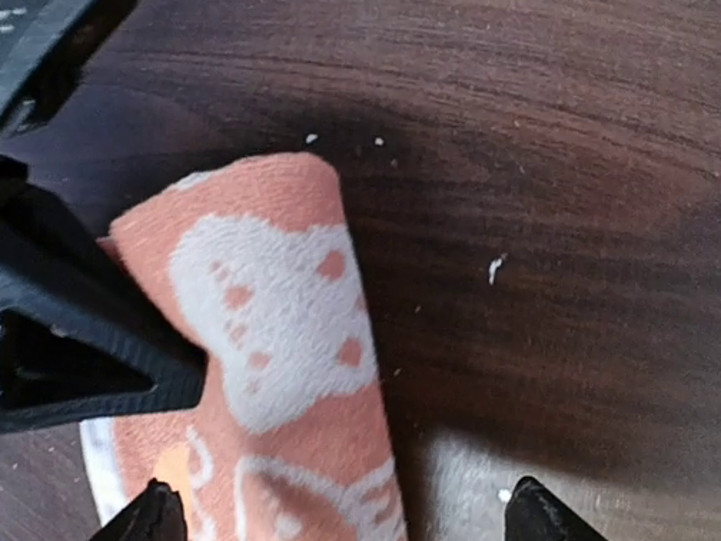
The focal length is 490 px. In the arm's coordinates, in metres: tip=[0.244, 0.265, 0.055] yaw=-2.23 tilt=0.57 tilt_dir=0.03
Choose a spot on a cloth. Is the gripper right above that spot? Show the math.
Cloth: pixel (281, 464)
Going straight down, the gripper lands at: (363, 485)
Offset right in the image: about -0.017 m
Offset up in the image: about 0.007 m
Image right, in the arm's axes = (cos(yaw), sin(yaw)) = (cos(-2.23), sin(-2.23)) = (-0.612, -0.790)
Image up, in the arm's axes = (-sin(yaw), cos(yaw)) = (0.790, -0.612)
Move = offset right * image right + offset up * image up = -0.017 * (-0.612, -0.790) + 0.007 * (0.790, -0.612) = (0.016, 0.009) m
Target = tip + move = (0.244, 0.265) + (0.016, 0.009) = (0.260, 0.274) m
Distance to move = sqrt(0.016^2 + 0.009^2) = 0.018 m
Lined up (within 0.02 m)? 0.018 < 0.02, so yes
